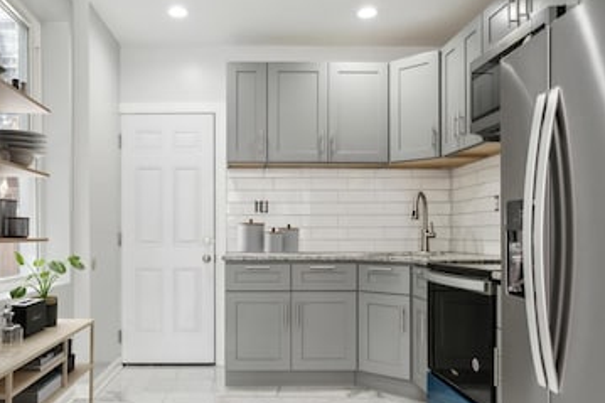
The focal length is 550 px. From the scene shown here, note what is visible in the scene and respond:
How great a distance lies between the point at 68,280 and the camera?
3371 mm

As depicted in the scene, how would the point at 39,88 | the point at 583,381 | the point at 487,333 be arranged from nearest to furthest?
the point at 583,381, the point at 487,333, the point at 39,88

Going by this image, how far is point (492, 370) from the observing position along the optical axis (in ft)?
8.53

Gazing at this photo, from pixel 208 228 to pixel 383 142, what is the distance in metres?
1.56

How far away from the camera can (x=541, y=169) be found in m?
1.70

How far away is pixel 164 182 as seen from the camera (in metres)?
4.53

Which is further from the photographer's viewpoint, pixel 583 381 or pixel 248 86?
pixel 248 86

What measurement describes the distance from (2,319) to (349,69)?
3101mm

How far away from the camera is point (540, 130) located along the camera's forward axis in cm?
175

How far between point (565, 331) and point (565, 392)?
7.3 inches

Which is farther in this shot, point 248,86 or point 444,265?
point 248,86

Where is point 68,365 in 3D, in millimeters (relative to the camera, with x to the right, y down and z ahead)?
(-1122, 781, 2498)

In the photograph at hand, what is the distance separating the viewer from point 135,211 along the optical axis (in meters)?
4.47

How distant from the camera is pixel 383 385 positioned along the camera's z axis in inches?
154

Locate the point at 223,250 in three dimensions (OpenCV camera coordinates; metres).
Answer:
(-0.67, 0.41, 4.52)

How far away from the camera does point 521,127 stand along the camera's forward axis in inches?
77.6

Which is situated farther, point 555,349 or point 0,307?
point 0,307

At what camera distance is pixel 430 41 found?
4689 mm

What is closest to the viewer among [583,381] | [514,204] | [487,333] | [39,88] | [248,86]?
[583,381]

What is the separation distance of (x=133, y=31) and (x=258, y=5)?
1.05m

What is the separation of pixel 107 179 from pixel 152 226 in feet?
2.01

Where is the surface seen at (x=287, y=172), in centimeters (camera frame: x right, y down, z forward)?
(-14, -23, 458)

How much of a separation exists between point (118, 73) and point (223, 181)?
124 centimetres
